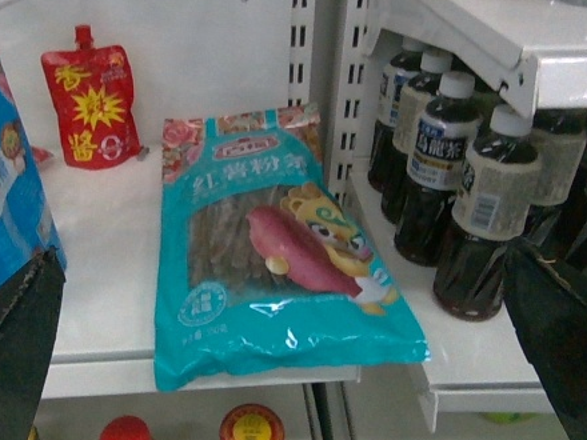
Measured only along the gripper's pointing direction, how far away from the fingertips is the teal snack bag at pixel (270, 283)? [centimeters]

23.8 centimeters

